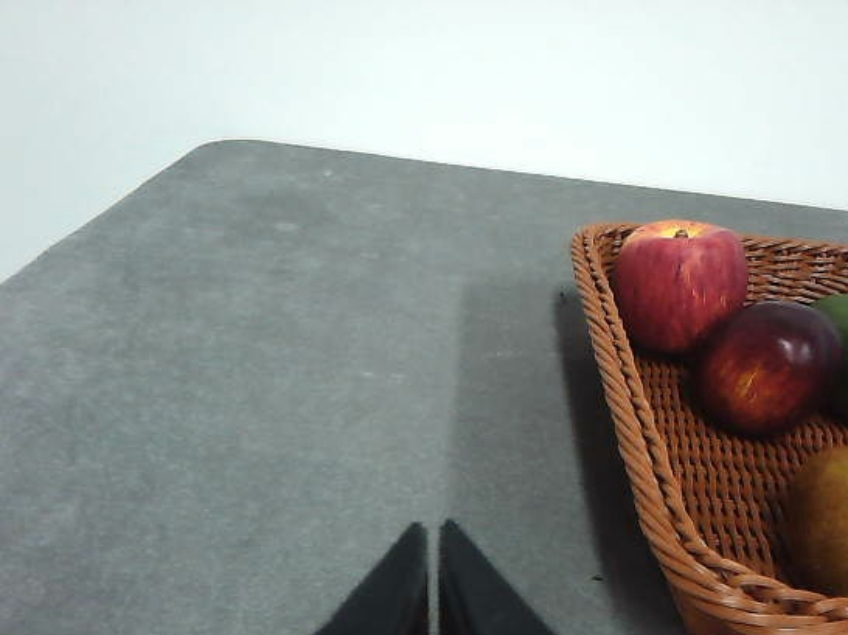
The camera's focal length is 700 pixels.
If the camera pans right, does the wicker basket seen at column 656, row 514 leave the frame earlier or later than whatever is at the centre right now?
later

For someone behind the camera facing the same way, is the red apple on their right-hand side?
yes

